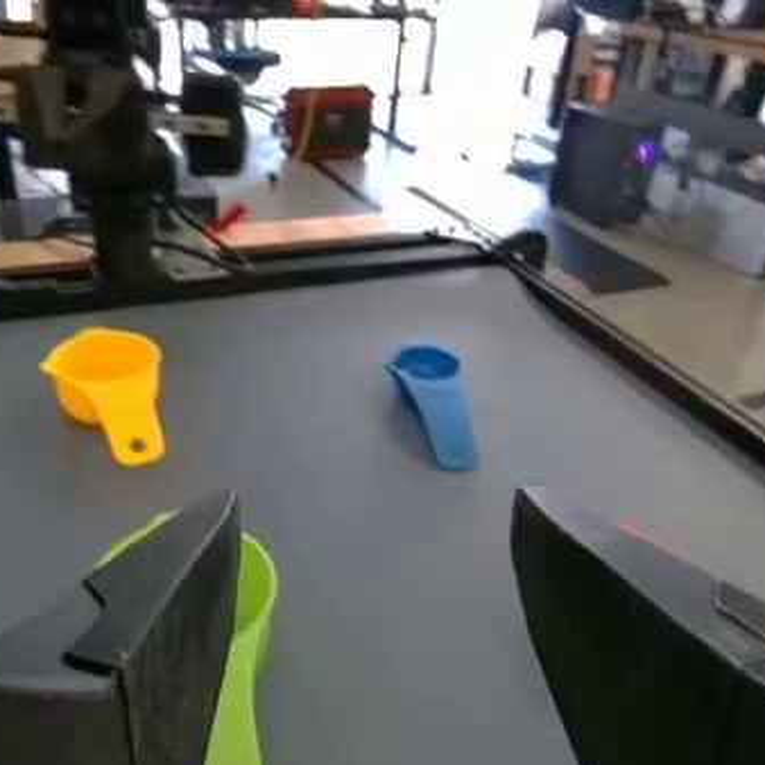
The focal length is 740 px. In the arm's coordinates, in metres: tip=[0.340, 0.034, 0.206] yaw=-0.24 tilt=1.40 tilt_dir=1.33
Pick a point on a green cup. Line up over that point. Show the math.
Green cup: at (254, 594)
Going straight down, the gripper lands: below the picture
Gap right in the picture: about -0.040 m
Gap up in the picture: about 0.157 m
Picture right, in the arm's axes = (cos(yaw), sin(yaw)) = (cos(-0.24), sin(-0.24)) = (0.971, -0.238)
Picture up, in the arm's axes = (-sin(yaw), cos(yaw)) = (0.238, 0.971)
Move = gap right * picture right + gap up * picture up = -0.040 * (0.971, -0.238) + 0.157 * (0.238, 0.971) = (-0.001, 0.162) m
Target = tip + move = (0.340, 0.034) + (-0.001, 0.162) = (0.339, 0.196) m
Length of the move = sqrt((-0.001)^2 + 0.162^2) = 0.162 m
Already lined up (within 0.02 m)? 0.162 >= 0.02, so no
